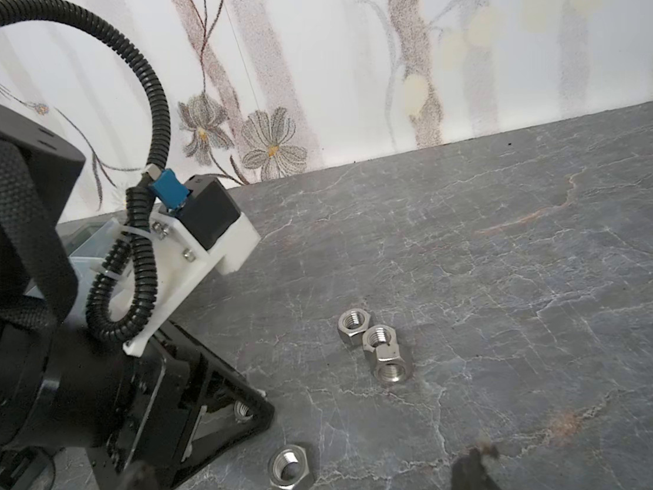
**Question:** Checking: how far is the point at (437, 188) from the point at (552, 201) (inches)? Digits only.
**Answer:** 4.2

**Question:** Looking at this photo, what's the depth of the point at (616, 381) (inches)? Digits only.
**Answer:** 9.1

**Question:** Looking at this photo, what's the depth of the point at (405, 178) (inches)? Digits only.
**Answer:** 18.8

